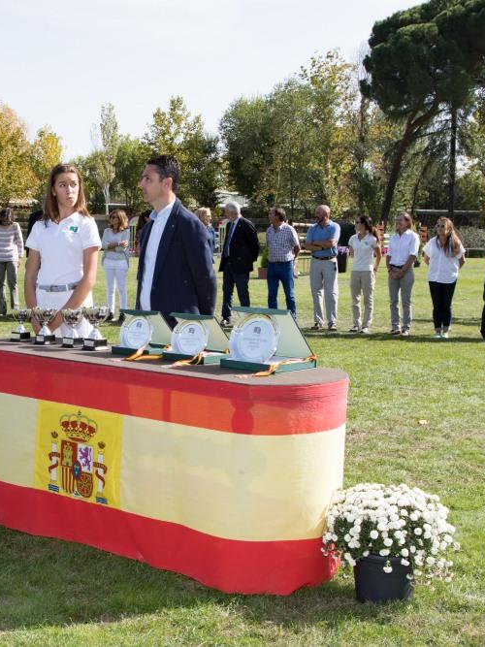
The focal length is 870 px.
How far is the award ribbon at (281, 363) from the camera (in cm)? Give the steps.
Endpoints: (251, 375), (316, 363)
Physical size ≈ 32.0 cm
Size in the image = √((316 - 251)² + (375 - 363)²) = 66 px
Depth = focal length · physical size / size in the image = 870 · 32.0 / 66 = 421.8 cm
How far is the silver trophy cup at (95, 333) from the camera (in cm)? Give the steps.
Endpoints: (97, 307), (94, 350)
Physical size ≈ 26.1 cm
Size in the image = √((97 - 94)² + (350 - 307)²) = 43 px
Depth = focal length · physical size / size in the image = 870 · 26.1 / 43 = 528.1 cm
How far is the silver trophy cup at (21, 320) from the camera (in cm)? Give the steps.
Endpoints: (20, 309), (20, 341)
Physical size ≈ 20.7 cm
Size in the image = 341 - 309 = 32 px
Depth = focal length · physical size / size in the image = 870 · 20.7 / 32 = 562.8 cm
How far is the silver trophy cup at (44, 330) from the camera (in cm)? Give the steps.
Endpoints: (44, 308), (43, 345)
Physical size ≈ 22.5 cm
Size in the image = √((44 - 43)² + (345 - 308)²) = 37 px
Depth = focal length · physical size / size in the image = 870 · 22.5 / 37 = 529.1 cm
